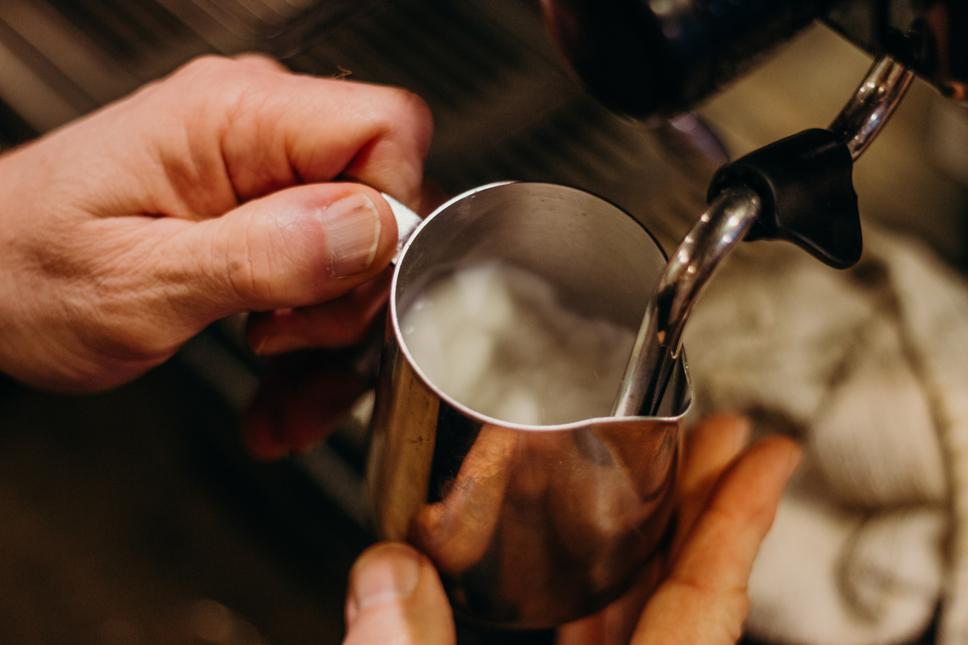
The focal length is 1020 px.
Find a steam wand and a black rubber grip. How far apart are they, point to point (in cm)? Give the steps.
Steam wand: at (766, 211), depth ≈ 23.0 cm
Black rubber grip: at (801, 195), depth ≈ 22.8 cm
Difference in the image plane ≈ 0.8 cm
Depth difference = 23.0 - 22.8 = 0.2 cm
Straight-line distance = √(difference in the image plane² + depth difference²) = √(0.8² + 0.2²) = 0.8 cm
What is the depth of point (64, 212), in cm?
32.3
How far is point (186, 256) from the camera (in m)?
0.306
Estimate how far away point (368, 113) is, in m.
0.330
